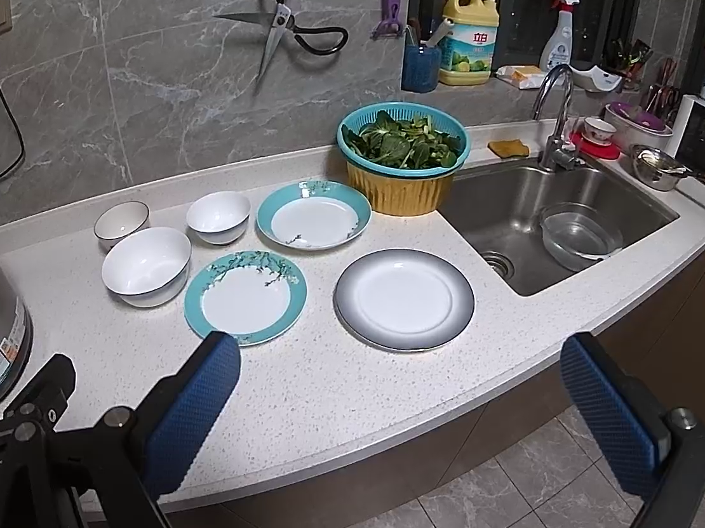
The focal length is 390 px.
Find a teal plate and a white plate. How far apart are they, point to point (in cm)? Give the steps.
Teal plate: pixel (251, 294), depth ≈ 54.6 cm
White plate: pixel (402, 300), depth ≈ 57.0 cm
Gap across the image ≈ 22.6 cm
Depth gap = 57.0 - 54.6 = 2.4 cm
Distance = sqrt(gap across the image^2 + depth gap^2) = sqrt(22.6^2 + 2.4^2) = 22.7 cm
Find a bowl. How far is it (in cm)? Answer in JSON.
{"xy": [145, 269], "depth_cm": 55.6}
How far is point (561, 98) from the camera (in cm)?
108.2
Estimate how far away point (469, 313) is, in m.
0.542
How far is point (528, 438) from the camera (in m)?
1.165
